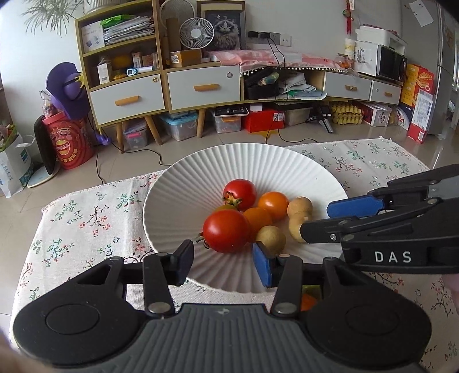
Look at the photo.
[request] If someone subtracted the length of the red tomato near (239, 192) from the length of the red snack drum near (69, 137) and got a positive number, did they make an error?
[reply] no
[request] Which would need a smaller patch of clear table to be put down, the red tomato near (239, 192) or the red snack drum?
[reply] the red tomato
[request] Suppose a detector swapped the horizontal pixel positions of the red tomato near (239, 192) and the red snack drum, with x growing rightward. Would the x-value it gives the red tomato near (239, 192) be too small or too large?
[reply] too small
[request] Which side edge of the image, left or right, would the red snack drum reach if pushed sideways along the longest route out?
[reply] right
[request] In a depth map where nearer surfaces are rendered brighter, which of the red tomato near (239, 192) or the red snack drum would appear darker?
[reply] the red snack drum
